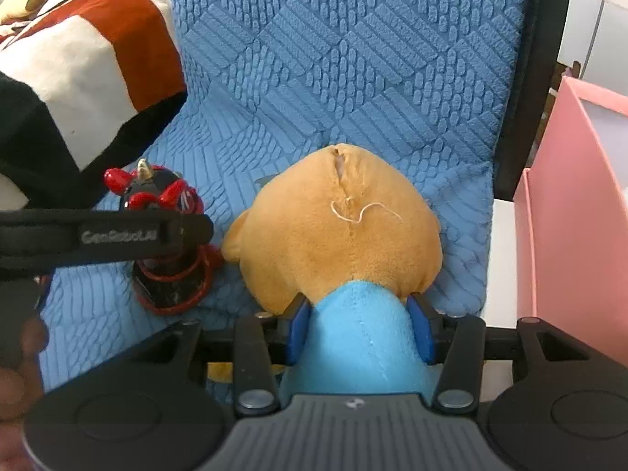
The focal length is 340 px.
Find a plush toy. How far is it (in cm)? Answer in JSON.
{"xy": [340, 228], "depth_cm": 13.4}
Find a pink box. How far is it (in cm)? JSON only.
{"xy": [581, 270], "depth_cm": 12.6}
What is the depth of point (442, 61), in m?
0.24
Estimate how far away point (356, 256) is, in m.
0.13
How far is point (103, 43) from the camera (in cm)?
25.0
